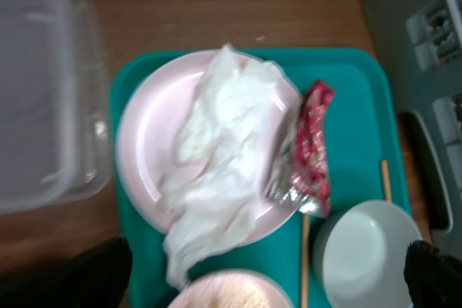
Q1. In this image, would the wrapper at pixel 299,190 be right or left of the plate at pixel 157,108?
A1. Right

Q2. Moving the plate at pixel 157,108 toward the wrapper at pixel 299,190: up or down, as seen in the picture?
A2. Down

